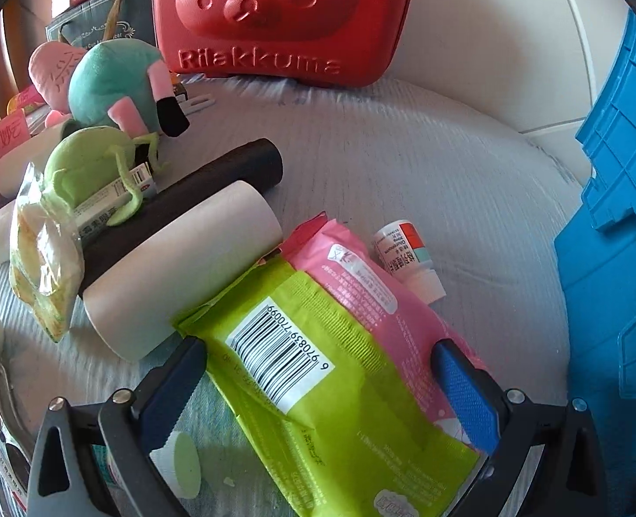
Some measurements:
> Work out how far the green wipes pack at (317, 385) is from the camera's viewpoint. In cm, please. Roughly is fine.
~9 centimeters
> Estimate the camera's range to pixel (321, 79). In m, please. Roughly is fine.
~0.26 meters
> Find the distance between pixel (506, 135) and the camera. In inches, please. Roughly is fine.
~13 inches
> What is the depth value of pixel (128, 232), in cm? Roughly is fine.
~11 centimeters
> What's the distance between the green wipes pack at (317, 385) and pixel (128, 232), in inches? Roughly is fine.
~5 inches
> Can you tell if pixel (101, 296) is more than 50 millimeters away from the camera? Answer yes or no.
Yes
